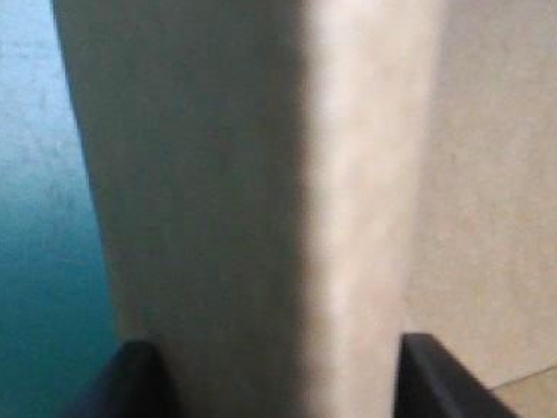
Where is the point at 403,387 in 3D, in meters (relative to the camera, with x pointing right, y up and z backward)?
(0.018, -0.026, -0.109)

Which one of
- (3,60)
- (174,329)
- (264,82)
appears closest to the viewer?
(264,82)

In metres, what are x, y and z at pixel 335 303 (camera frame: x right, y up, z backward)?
(0.006, -0.010, -0.078)

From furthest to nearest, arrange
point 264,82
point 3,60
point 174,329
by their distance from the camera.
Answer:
point 3,60 → point 174,329 → point 264,82

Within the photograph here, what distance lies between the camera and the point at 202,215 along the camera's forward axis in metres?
0.09

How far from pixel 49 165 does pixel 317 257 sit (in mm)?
235

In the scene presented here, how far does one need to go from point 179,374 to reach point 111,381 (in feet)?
0.04

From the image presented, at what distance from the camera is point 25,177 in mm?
285

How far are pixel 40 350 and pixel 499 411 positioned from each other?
0.23 m

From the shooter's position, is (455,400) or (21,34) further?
(21,34)

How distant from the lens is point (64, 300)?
0.29 m

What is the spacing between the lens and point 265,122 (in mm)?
72

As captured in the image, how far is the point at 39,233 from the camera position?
28.6cm

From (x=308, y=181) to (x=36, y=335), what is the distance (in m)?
0.24

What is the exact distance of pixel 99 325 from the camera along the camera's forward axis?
11.53 inches

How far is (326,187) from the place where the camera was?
73 millimetres

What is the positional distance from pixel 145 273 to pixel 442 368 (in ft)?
0.15

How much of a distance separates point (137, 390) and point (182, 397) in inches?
0.55

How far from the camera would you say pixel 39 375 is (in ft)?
0.92

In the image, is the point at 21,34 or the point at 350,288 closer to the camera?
the point at 350,288

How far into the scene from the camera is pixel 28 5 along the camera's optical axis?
29.2 cm

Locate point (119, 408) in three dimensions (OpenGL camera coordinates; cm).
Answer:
(-2.0, -2.5, -9.3)
